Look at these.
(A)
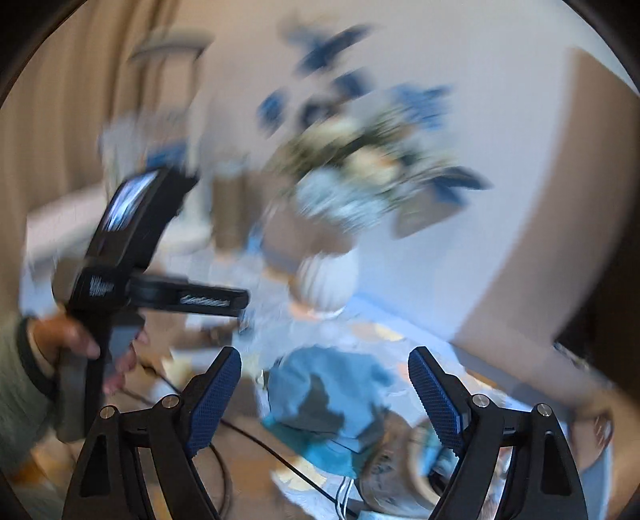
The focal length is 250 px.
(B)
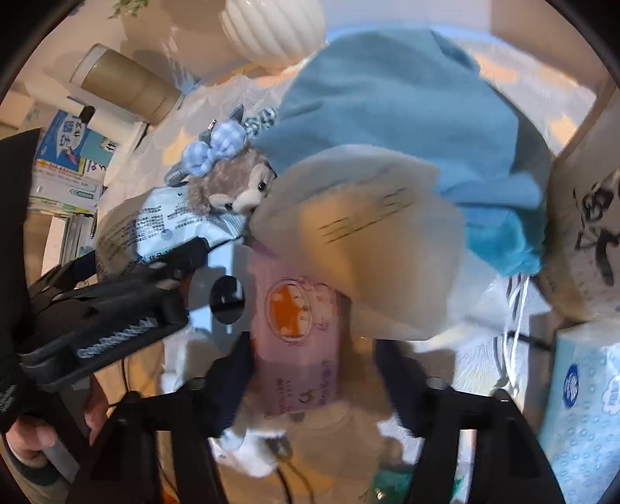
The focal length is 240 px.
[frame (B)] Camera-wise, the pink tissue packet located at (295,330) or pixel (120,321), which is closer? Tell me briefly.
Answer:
Pixel (120,321), by the look of it.
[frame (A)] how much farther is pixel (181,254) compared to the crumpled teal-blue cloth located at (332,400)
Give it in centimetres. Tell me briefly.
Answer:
Around 20.7 centimeters deeper.
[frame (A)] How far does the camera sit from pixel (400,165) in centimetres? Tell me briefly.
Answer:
Pixel (400,165) sits about 22.9 centimeters away.
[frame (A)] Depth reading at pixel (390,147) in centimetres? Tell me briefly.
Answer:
Close to 23.2 centimeters.
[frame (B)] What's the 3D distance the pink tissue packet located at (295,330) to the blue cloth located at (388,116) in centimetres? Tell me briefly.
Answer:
About 9.1 centimeters apart.
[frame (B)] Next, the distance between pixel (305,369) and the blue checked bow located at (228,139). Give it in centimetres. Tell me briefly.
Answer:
It's about 12.1 centimeters.
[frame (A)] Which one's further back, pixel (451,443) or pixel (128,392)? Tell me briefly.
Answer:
Pixel (128,392) sits farther back.
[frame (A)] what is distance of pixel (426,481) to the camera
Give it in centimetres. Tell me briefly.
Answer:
Close to 11.6 centimeters.
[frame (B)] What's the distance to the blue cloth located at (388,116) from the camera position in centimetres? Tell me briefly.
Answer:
I'd estimate 6.3 centimeters.
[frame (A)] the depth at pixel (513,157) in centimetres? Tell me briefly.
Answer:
Close to 20.2 centimeters.
